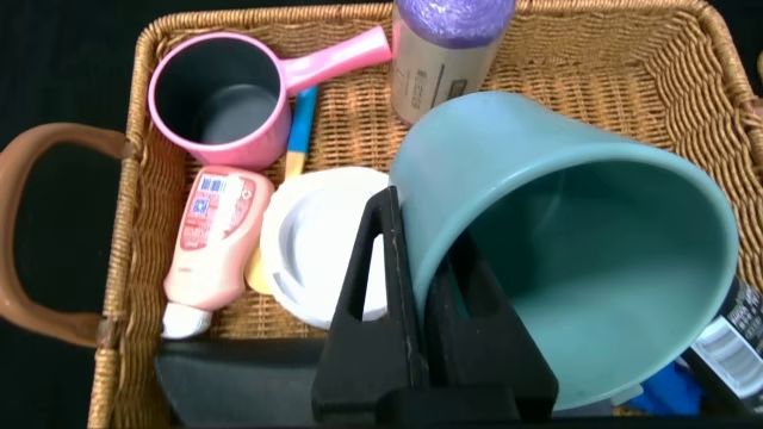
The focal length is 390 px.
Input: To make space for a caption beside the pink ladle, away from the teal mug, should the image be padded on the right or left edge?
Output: left
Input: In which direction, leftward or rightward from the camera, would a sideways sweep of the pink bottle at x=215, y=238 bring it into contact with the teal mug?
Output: rightward
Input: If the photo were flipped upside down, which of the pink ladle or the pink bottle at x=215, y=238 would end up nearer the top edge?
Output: the pink bottle
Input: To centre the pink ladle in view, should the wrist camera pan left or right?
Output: left
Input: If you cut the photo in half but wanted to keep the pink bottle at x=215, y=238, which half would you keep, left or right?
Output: left
